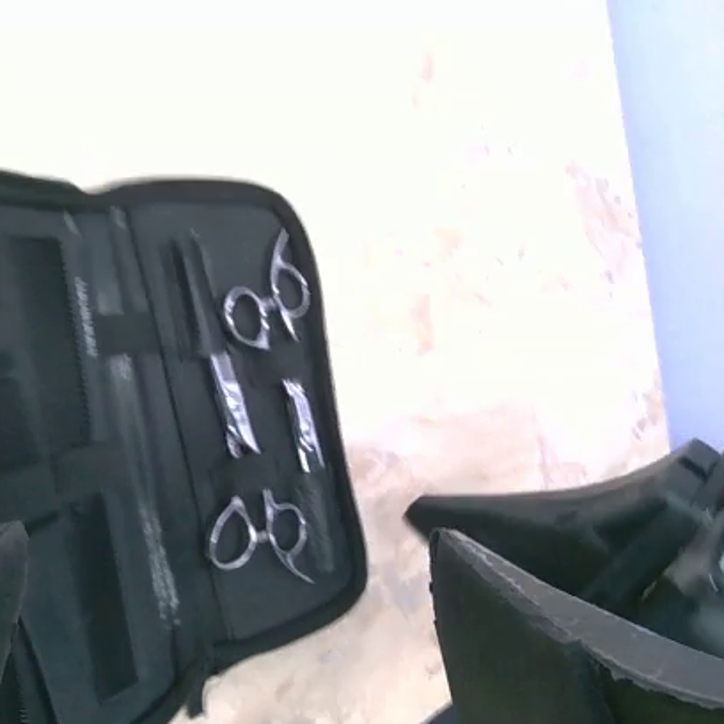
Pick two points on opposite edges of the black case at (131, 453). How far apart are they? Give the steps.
Real span ≈ 23.2 cm
Edge pixels: (57, 181), (201, 705)
Apparent span = √((201 − 57)² + (705 − 181)²) = 543 px
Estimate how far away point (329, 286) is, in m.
0.38
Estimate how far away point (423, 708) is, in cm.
41.0
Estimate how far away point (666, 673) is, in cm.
7.4
